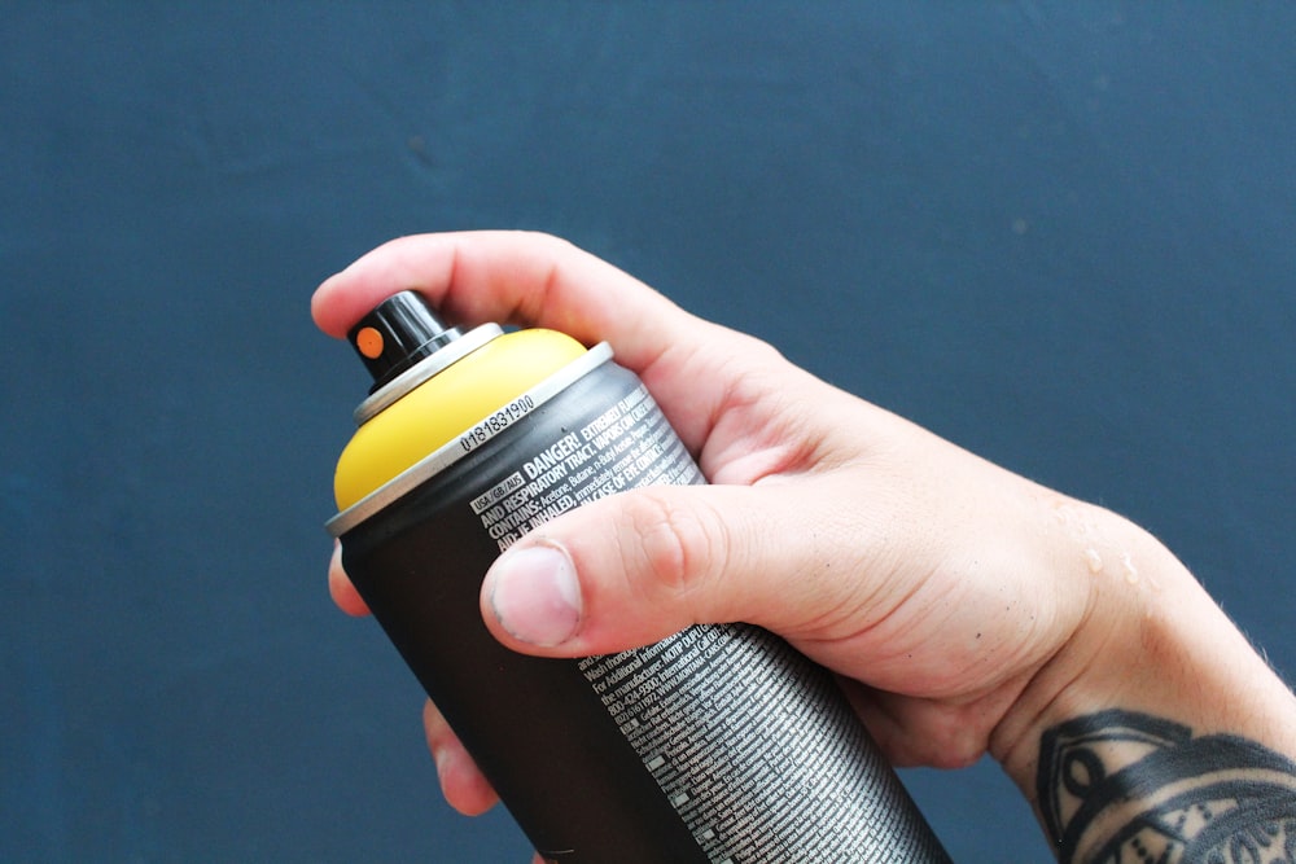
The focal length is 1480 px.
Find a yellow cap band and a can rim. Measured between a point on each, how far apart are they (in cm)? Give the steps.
Yellow cap band: pixel (447, 407), depth ≈ 28.3 cm
Can rim: pixel (459, 444), depth ≈ 27.8 cm
Offset in the image plane ≈ 0.8 cm
Depth offset = 28.3 - 27.8 = 0.5 cm
Distance = √(offset in the image plane² + depth offset²) = √(0.8² + 0.5²) = 0.9 cm
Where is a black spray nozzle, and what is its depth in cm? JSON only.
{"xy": [398, 336], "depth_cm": 30.5}
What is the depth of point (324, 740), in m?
0.40
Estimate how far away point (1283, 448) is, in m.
0.41
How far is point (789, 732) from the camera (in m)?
0.29
